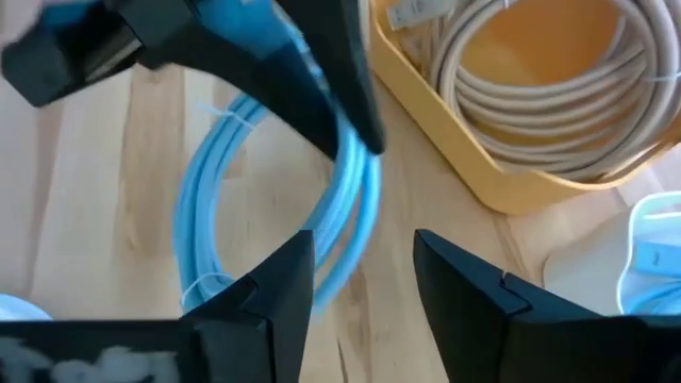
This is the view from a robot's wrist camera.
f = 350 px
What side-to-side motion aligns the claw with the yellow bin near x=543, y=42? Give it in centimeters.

14.4 cm to the right

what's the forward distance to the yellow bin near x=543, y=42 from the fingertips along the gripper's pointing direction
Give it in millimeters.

186 mm

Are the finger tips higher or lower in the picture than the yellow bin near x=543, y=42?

lower

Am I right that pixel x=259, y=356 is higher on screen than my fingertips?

no

